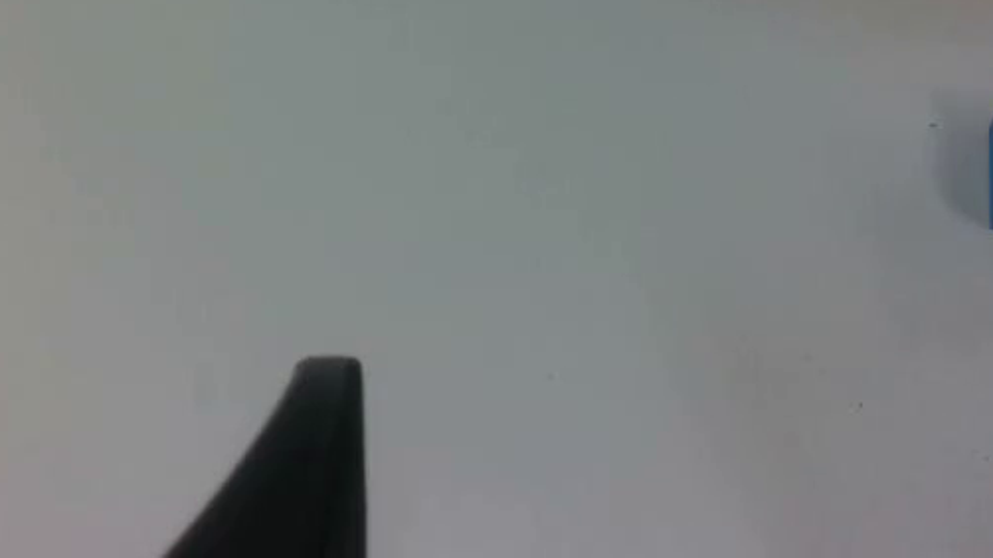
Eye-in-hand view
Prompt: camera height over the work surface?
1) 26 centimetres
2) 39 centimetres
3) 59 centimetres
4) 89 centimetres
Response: 2

